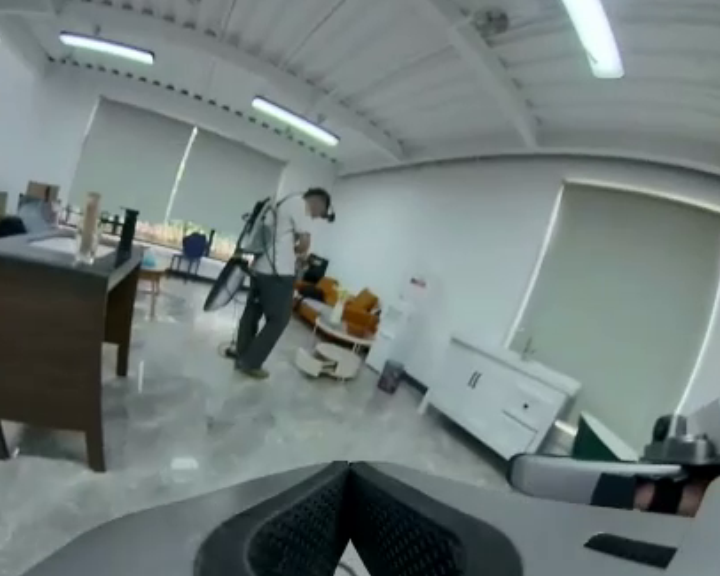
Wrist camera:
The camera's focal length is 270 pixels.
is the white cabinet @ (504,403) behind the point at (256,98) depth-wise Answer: no
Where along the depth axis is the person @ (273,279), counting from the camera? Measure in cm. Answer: 177.1 cm
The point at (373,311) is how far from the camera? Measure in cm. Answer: 373.0 cm
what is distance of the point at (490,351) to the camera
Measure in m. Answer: 1.904 m
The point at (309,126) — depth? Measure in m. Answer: 3.228 m
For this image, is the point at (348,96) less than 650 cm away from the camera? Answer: yes
